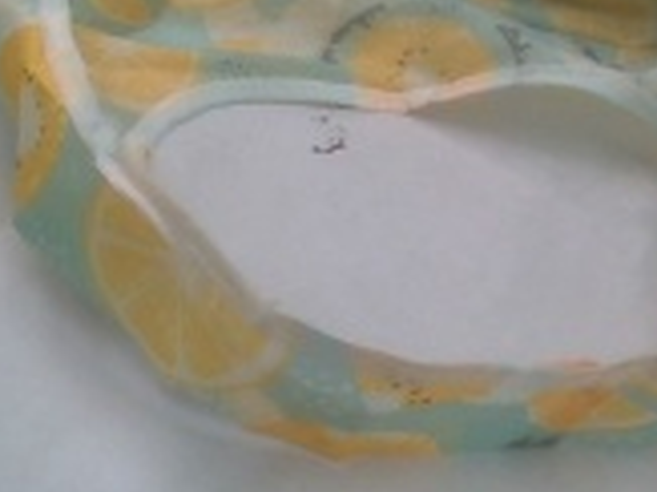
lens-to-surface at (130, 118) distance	9.5 in
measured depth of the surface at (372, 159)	10.1 in
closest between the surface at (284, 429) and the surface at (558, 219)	The surface at (284, 429)
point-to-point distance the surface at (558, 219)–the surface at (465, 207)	1.0 in
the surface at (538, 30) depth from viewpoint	12.6 in
